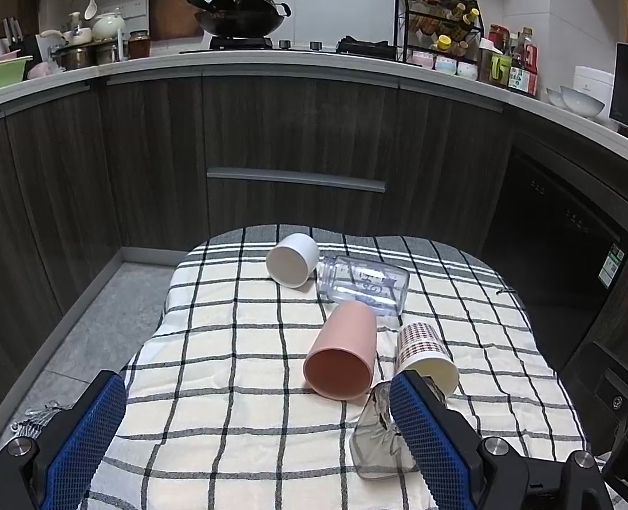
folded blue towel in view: no
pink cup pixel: (342, 359)
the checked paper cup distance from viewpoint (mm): 335
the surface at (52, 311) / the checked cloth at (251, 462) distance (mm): 913
